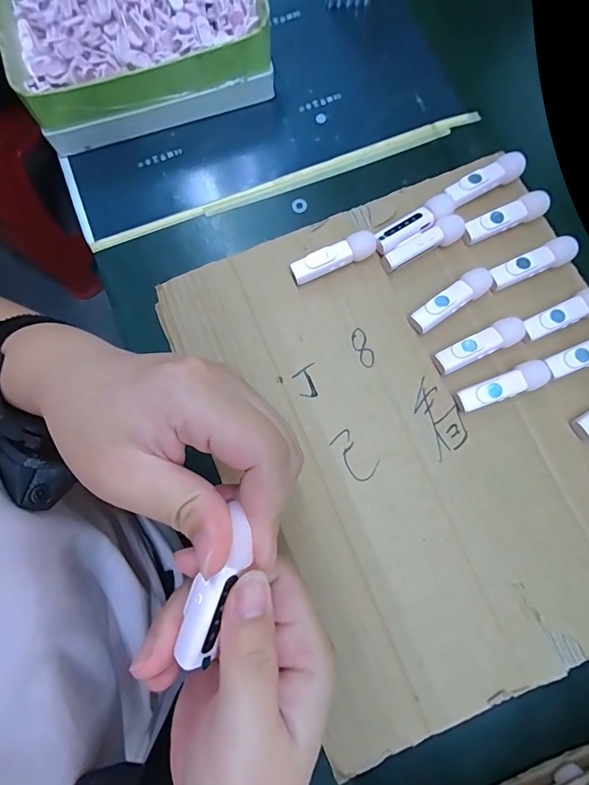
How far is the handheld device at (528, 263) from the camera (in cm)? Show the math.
Edge pixels: (493, 280), (578, 243)
Real span: about 6.7 cm
Span in pixels = sqrt((578 - 493)^2 + (280 - 243)^2) = 93 px
Focal length: about 410 px
Depth = focal length * real span / span in pixels = 410 * 6.7 / 93 = 29.5 cm
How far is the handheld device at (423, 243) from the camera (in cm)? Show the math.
Edge pixels: (385, 268), (464, 221)
Real span: about 6.8 cm
Span in pixels = sqrt((464 - 385)^2 + (268 - 221)^2) = 92 px
Depth = focal length * real span / span in pixels = 410 * 6.8 / 92 = 30.3 cm
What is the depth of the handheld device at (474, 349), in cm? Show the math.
Edge pixels: (437, 367), (524, 324)
Real span: about 6.8 cm
Span in pixels = sqrt((524 - 437)^2 + (367 - 324)^2) = 97 px
Depth = focal length * real span / span in pixels = 410 * 6.8 / 97 = 28.7 cm
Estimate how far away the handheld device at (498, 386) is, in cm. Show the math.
Edge pixels: (458, 407), (549, 367)
Real span: about 6.8 cm
Span in pixels = sqrt((549 - 458)^2 + (407 - 367)^2) = 99 px
Depth = focal length * real span / span in pixels = 410 * 6.8 / 99 = 28.2 cm
